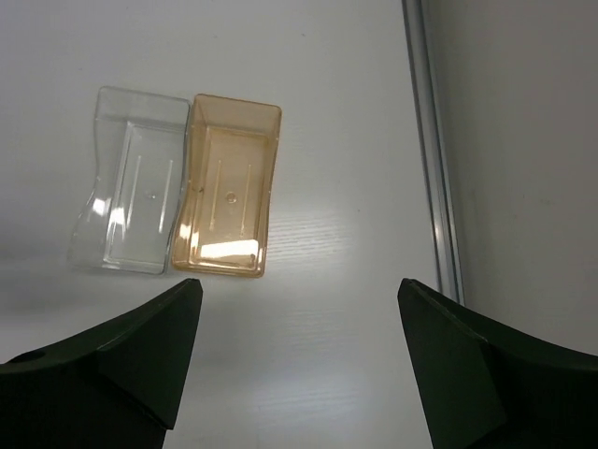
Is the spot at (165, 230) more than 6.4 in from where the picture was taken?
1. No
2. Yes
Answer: 2
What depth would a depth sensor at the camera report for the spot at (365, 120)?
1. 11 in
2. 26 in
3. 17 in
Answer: 3
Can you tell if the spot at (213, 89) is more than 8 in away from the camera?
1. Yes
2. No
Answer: 1
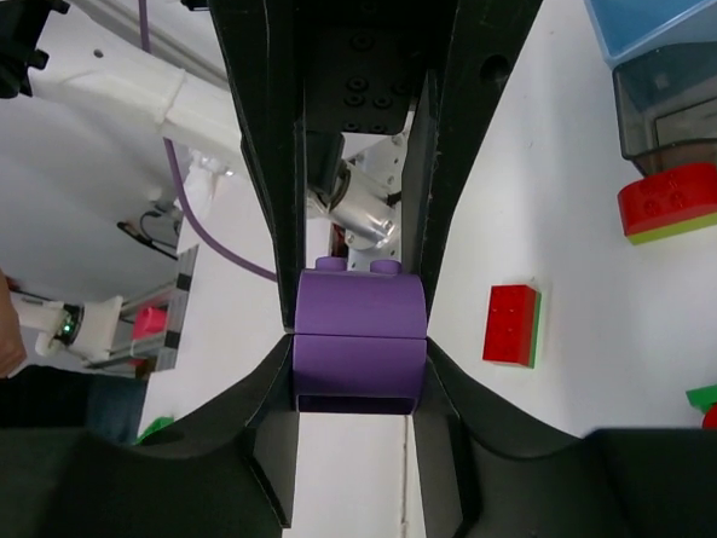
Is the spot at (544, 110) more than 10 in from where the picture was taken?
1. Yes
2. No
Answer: 1
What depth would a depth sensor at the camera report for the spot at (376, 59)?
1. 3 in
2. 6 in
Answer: 2
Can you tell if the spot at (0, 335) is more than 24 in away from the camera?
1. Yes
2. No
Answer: 1
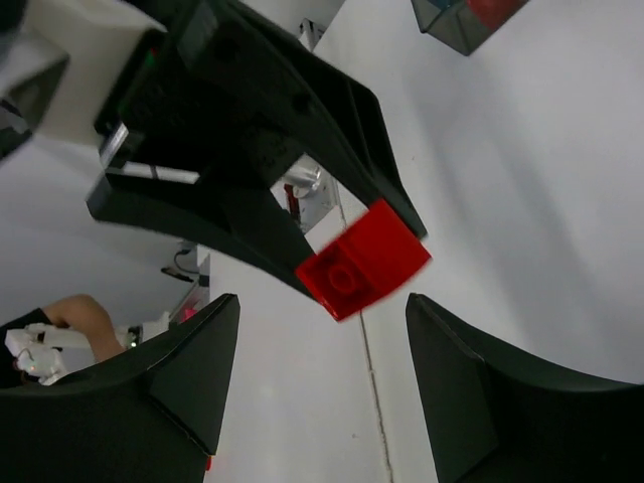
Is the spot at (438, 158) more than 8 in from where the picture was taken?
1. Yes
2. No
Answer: 1
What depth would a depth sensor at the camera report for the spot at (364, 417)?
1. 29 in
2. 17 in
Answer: 2
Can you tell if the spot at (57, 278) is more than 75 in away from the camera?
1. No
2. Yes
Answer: 1
